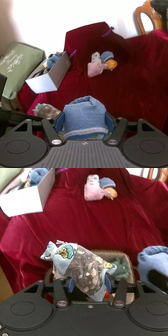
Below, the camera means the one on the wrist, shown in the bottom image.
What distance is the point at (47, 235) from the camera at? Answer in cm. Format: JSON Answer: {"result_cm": 30.8}
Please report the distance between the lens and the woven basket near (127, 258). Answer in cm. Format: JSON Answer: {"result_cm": 29.3}
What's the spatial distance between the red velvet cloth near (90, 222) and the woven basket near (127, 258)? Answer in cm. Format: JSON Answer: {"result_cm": 18.9}
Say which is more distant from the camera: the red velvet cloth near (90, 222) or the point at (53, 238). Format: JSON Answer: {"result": "red velvet cloth near (90, 222)"}
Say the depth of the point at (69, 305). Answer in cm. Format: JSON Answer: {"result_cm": 6.0}
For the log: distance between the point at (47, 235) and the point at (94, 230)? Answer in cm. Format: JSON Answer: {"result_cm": 16.8}
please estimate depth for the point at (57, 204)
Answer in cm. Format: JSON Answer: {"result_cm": 37.9}
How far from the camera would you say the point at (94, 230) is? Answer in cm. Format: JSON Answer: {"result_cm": 33.9}
